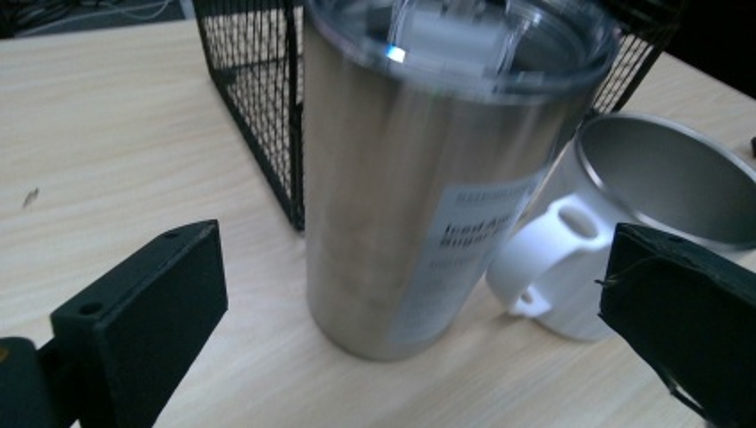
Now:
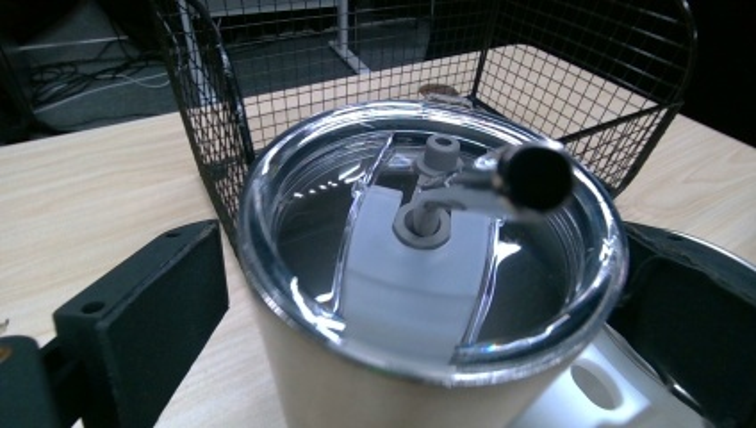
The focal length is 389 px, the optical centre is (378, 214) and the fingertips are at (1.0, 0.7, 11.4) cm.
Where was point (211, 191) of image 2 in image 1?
[223, 93]
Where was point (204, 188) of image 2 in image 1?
[215, 90]
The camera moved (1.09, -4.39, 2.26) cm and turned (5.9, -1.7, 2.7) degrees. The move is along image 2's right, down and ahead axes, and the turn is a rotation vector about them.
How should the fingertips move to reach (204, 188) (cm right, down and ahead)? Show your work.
Same point in image 1: (215, 90)
Lens distortion: small
Corrected for the turn = (215, 90) rotated by (-5.9, 1.7, -2.7) degrees = (228, 141)
Parallax in y = 141 − 188 = -47 px
Pixels from centre = 141 − 214 = -73 px
Depth = (focal length × move down − pixels from centre × move ahead) / parallax = (389 × (-4.39) − (-73) × 2.26) / (-47) = (-1707.71 − (-164.98)) / (-47) = -1542.73 / (-47) = 32.8 cm
Right of the camera = (x − centre x) × depth / focal length = (204 − 378) × 32.8 / 389 = -14.7 cm
Down from the camera = (y − centre y) × depth / focal length = (188 − 214) × 32.8 / 389 = -2.2 cm
From the fingertips = (right, down, depth) − fingertips = (-14.7, -2.2, 32.8) − (1.0, 0.7, 11.4) = (-15.7, -2.9, 21.4) cm
If I closed now, would that point be between the fingertips? no
